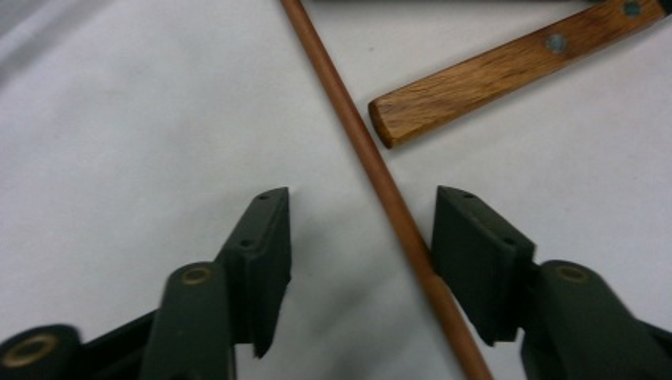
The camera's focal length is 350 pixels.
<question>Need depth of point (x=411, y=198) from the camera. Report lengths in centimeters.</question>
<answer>11.2</answer>
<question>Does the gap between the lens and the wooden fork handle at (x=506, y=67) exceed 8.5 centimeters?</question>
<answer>yes</answer>
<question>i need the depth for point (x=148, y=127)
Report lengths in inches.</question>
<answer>4.3</answer>
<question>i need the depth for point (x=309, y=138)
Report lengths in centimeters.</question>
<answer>11.2</answer>
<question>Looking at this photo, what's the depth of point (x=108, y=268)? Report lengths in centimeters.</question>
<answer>10.5</answer>
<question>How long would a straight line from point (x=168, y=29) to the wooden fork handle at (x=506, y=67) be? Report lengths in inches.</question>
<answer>4.3</answer>
